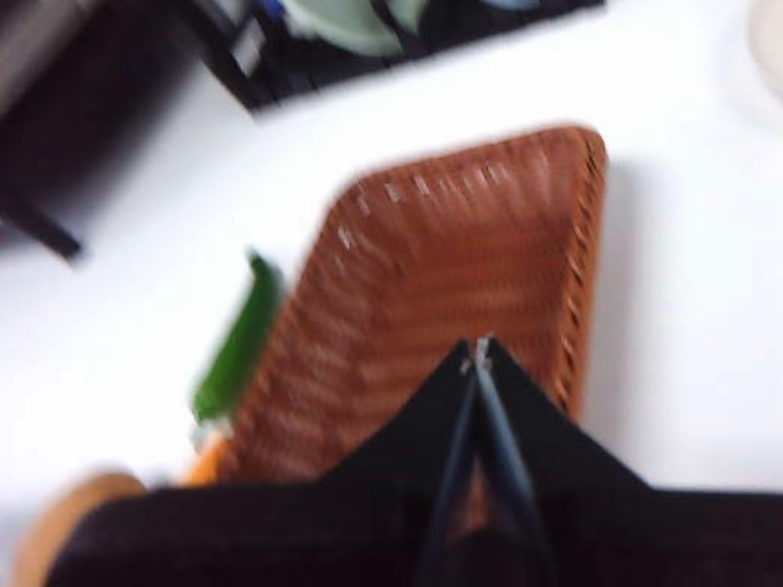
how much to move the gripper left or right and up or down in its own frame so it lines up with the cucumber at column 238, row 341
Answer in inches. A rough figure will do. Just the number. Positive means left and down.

(+7, +7)

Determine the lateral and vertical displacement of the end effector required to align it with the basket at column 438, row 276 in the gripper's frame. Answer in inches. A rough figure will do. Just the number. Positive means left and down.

(+1, +5)

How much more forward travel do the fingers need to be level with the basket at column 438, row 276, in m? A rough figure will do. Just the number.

0.30

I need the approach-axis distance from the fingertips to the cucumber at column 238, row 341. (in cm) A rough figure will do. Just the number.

30

